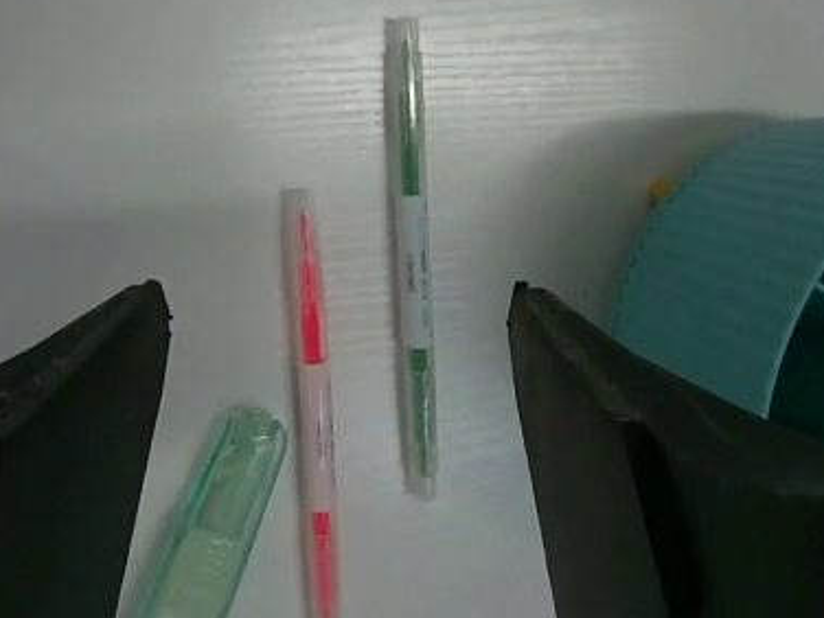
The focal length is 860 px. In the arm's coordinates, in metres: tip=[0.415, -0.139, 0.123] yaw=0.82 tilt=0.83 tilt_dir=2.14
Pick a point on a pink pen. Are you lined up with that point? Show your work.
Pink pen: at (305, 261)
Where the gripper would land if lowered vertically: (255, 234)
Gap right in the picture ≈ 0.015 m
Gap up in the picture ≈ -0.008 m
Picture right, in the arm's axes = (cos(yaw), sin(yaw)) = (cos(0.82), sin(0.82)) = (0.682, 0.731)
Picture up, in the arm's axes = (-sin(yaw), cos(yaw)) = (-0.731, 0.682)
Move = gap right × picture right + gap up × picture up = 0.015 × (0.682, 0.731) + (-0.008) × (-0.731, 0.682) = (0.016, 0.006) m
New position = tip + move = (0.415, -0.139) + (0.016, 0.006) = (0.431, -0.133) m
Distance to move = √(0.016² + 0.006²) = 0.017 m
Lined up (within 0.02 m)? 0.017 < 0.02, so yes
